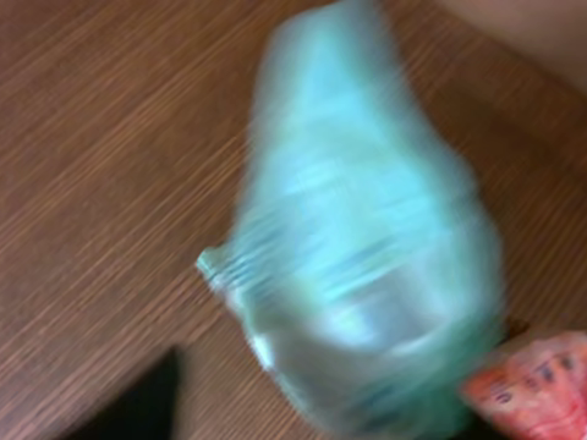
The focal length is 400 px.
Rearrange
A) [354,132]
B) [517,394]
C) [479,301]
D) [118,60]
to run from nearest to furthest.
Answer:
[517,394], [479,301], [354,132], [118,60]

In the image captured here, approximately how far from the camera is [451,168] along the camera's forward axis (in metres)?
0.177

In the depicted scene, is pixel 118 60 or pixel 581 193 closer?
pixel 581 193

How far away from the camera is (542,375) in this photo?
0.415ft

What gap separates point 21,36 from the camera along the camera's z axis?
0.690 feet

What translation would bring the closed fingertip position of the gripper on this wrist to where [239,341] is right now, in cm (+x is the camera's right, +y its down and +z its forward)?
(-2.1, 1.5, 6.5)

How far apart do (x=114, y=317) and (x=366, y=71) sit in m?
0.159

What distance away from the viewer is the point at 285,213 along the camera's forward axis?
0.170 metres

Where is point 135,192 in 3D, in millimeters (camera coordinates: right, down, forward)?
(-72, -13, 181)

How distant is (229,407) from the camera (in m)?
0.153

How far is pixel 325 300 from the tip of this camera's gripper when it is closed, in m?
0.065

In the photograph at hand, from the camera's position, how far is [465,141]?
0.180 metres

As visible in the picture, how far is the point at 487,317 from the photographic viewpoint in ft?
0.507

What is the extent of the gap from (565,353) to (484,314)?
3.1 centimetres

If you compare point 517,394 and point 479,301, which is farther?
point 479,301

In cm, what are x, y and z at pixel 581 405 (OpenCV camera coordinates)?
(9.0, 5.8, 12.4)

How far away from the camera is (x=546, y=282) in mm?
161

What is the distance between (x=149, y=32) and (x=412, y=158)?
15.0cm

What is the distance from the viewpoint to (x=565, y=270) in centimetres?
16.2

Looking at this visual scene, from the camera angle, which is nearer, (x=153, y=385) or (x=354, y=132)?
(x=153, y=385)

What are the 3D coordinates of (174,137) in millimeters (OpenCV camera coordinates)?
(-57, -39, 188)

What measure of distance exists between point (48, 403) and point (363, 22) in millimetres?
225

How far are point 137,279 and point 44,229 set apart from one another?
0.051 meters

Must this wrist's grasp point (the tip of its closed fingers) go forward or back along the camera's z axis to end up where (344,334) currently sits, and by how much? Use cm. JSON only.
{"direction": "forward", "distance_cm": 5.9}

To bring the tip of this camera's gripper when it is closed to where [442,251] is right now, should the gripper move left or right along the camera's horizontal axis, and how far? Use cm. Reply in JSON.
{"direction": "right", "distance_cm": 6.1}

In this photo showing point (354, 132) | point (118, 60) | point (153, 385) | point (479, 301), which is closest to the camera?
point (153, 385)

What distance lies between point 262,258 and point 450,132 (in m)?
0.103
